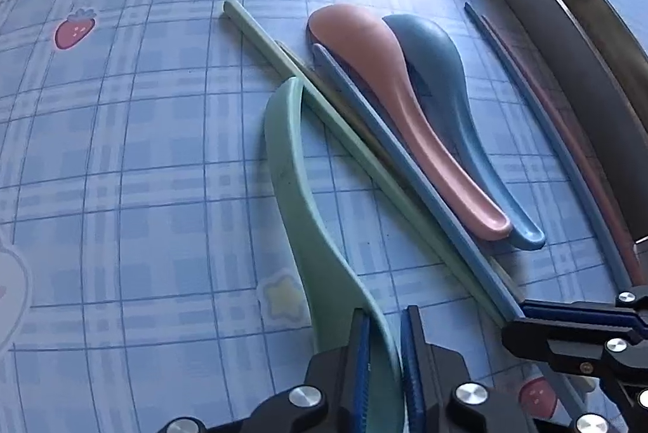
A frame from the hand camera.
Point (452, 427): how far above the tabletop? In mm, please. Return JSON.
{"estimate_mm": 64}

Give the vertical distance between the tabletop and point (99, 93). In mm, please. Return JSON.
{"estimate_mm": 0}

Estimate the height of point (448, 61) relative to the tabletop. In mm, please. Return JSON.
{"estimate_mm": 17}

